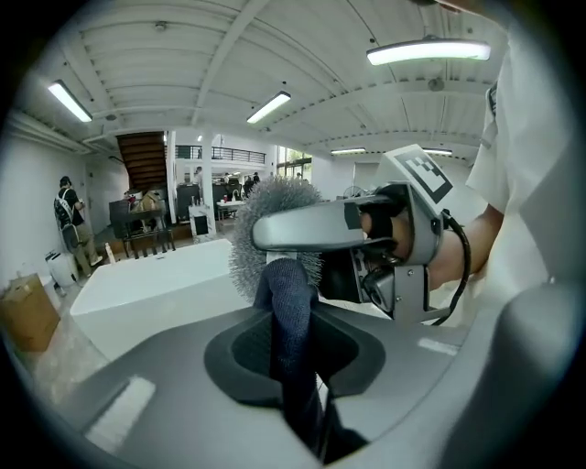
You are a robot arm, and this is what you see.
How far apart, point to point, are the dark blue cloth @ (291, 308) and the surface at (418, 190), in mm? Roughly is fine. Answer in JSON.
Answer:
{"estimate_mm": 117}
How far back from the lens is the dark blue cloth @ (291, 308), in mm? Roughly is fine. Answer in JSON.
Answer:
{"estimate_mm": 71}
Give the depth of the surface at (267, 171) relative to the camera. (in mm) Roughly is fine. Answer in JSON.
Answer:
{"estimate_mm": 5275}
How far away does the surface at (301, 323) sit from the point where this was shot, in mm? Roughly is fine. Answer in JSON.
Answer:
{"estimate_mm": 67}
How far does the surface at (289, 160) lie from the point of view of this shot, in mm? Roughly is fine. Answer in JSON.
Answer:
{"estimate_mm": 5137}
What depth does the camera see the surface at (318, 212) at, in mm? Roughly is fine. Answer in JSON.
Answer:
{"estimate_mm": 89}
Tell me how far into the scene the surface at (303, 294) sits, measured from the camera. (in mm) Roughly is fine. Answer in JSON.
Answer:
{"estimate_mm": 76}
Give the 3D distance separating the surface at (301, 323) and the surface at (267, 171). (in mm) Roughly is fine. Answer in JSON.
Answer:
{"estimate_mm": 5882}
